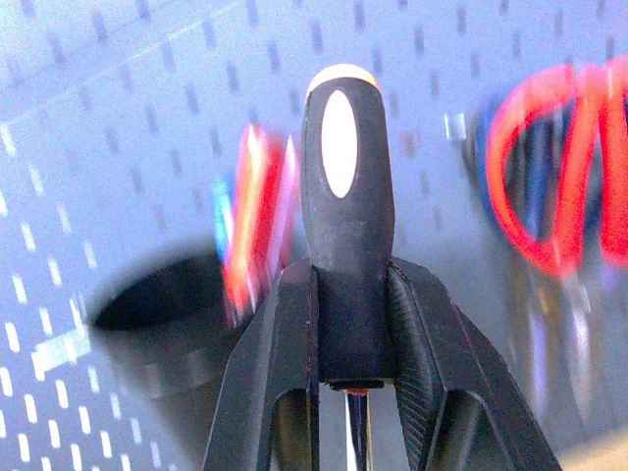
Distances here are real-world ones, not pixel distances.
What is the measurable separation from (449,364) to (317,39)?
0.20 metres

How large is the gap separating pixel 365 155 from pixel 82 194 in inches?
8.05

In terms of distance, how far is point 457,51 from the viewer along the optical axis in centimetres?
22.4

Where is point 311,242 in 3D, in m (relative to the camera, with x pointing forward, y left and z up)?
(0.091, 0.000, -0.001)

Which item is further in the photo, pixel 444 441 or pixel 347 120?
pixel 347 120

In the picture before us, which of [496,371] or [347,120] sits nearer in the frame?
[496,371]

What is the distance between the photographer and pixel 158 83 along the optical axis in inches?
8.53

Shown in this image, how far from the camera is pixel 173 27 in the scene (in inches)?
8.25

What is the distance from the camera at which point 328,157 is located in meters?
0.09

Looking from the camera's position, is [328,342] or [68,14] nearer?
[328,342]

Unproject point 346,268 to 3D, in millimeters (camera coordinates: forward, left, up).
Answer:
(85, -8, -7)

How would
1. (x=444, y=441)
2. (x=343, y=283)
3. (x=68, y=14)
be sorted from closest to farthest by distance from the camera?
(x=444, y=441), (x=343, y=283), (x=68, y=14)

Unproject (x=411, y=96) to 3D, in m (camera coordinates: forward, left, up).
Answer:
(0.227, -0.059, 0.083)

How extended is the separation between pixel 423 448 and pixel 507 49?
241mm

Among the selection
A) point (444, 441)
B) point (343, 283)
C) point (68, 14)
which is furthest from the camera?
point (68, 14)

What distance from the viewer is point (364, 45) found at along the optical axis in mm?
219

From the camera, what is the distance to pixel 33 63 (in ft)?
0.69

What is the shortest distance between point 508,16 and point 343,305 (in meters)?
0.23

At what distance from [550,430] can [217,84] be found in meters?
0.35

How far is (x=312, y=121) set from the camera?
94 mm

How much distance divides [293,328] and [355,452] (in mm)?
41

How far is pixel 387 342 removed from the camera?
0.08 m

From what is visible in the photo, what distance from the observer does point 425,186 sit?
236 millimetres
